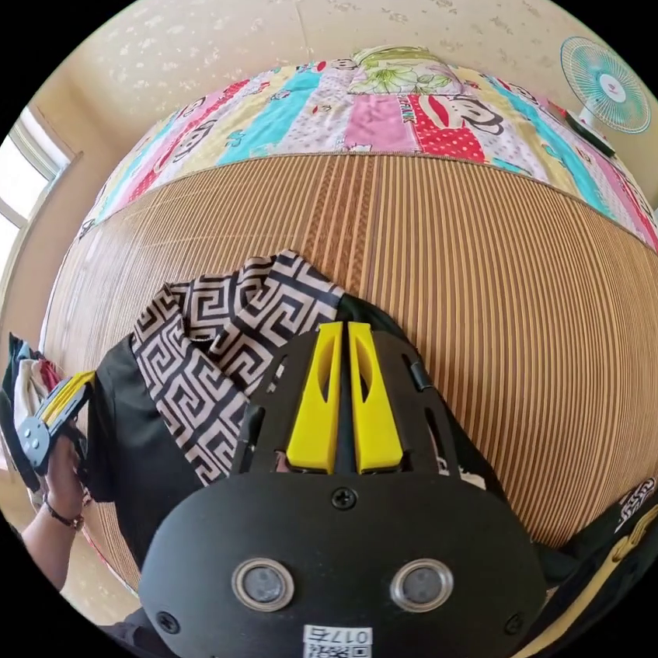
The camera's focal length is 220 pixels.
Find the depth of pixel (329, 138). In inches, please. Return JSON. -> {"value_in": 11}
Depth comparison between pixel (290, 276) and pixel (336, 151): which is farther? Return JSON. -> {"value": "pixel (336, 151)"}
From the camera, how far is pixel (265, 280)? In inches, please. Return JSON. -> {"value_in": 8}
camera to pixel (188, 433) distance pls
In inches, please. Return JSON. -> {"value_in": 6}
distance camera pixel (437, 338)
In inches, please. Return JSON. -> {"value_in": 7}
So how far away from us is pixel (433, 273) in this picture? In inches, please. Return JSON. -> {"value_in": 7}
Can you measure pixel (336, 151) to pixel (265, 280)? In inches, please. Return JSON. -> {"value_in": 9}
